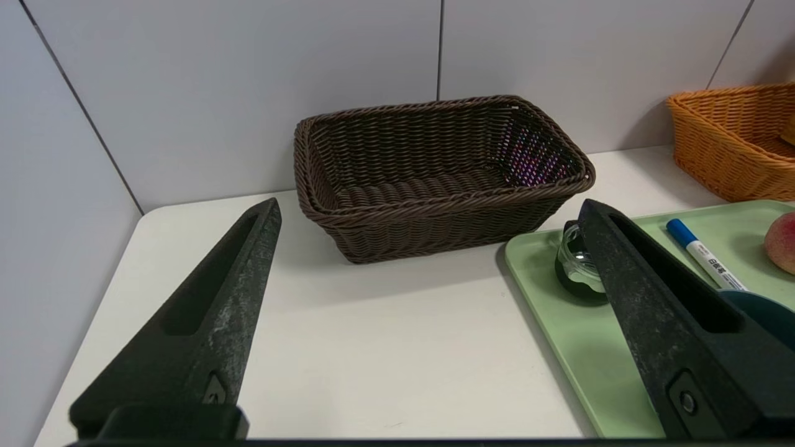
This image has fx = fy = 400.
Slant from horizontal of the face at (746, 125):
73 deg
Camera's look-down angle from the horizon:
41 deg
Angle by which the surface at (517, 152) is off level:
78 deg
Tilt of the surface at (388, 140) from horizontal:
85 deg
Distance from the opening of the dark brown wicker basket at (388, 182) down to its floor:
92 millimeters
